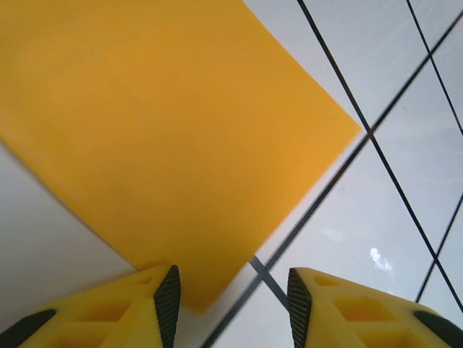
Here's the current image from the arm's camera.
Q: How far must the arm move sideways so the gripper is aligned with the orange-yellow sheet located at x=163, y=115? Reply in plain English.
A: Close to 0.025 m to the left.
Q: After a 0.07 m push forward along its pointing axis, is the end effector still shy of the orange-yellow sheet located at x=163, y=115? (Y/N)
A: N
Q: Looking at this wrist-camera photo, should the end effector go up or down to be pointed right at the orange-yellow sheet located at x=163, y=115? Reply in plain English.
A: Looks like up.
